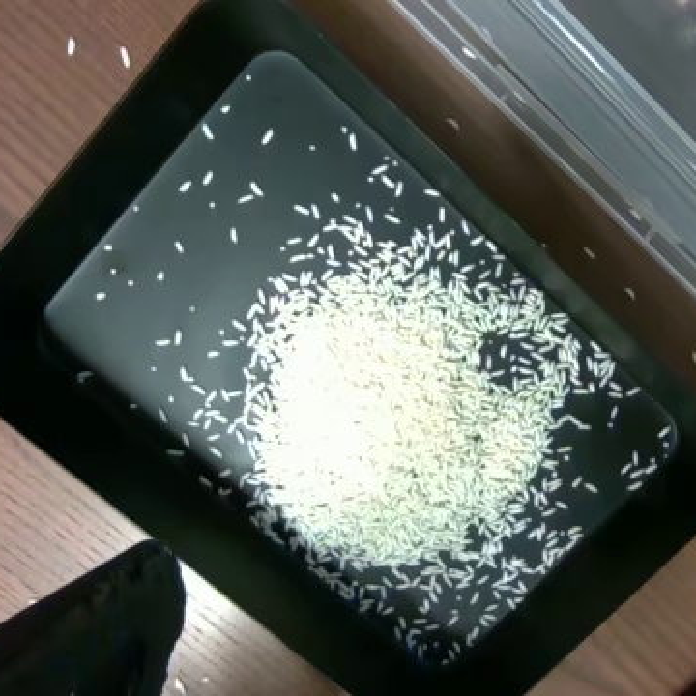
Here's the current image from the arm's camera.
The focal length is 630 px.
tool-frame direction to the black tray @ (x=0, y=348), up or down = down
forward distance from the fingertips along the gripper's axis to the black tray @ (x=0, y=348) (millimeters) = 157
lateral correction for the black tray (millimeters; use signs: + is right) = -179
